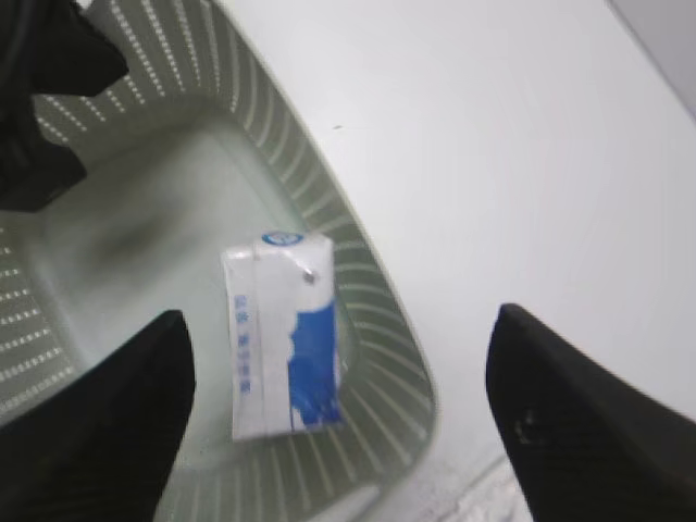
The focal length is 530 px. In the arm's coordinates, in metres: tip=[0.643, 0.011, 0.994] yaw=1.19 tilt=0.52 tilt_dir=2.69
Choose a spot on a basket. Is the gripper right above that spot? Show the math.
Basket: pixel (201, 162)
Spot straight below the gripper: (326, 315)
Offset right in the picture ≈ -0.071 m
Offset up in the picture ≈ 0.088 m
Picture right, in the arm's axes = (cos(yaw), sin(yaw)) = (cos(1.19), sin(1.19)) = (0.372, 0.928)
Picture up, in the arm's axes = (-sin(yaw), cos(yaw)) = (-0.928, 0.372)
Move = offset right × picture right + offset up × picture up = -0.071 × (0.372, 0.928) + 0.088 × (-0.928, 0.372) = (-0.108, -0.033) m
Goal = tip + move = (0.643, 0.011) + (-0.108, -0.033) = (0.535, -0.022) m
Distance to move = √((-0.108)² + (-0.033)²) = 0.113 m
Lined up (within 0.02 m)? 0.113 ≥ 0.02, so no
